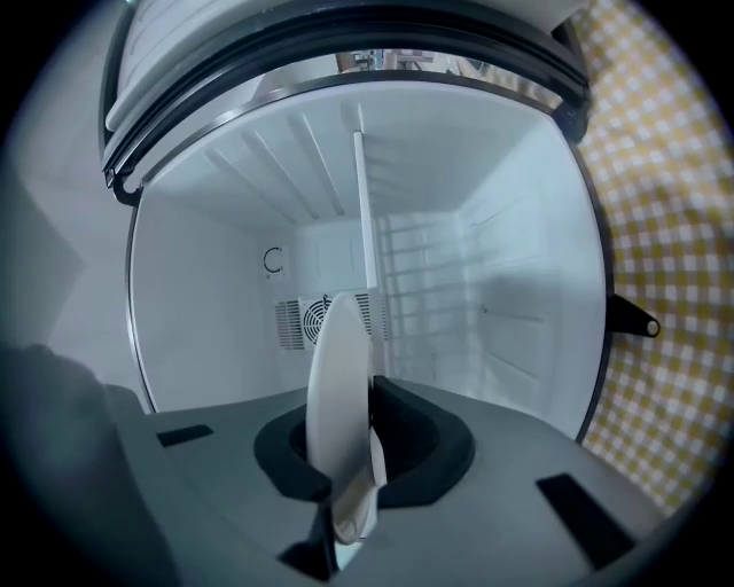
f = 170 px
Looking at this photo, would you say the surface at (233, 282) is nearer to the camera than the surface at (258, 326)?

Yes.

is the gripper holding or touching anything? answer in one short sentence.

it looks like there's a smooth white rounded piece between the jaws, but it's hard to tell if that's an object or part of the gripper.

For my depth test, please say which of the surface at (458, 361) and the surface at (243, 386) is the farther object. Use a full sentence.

Between the surface at (458, 361) and the surface at (243, 386), the one lying at greater depth is the surface at (458, 361).

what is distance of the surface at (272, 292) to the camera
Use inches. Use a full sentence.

The estimated depth of the surface at (272, 292) from the camera is 11.5 inches.

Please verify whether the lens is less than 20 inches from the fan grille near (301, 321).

Yes.

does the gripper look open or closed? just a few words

mostly closed, as far as i can tell

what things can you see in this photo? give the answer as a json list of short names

["white box-like compartment", "divider", "fan grille", "checked cloth", "lid", "black latch", "gripper", "white rounded object"]

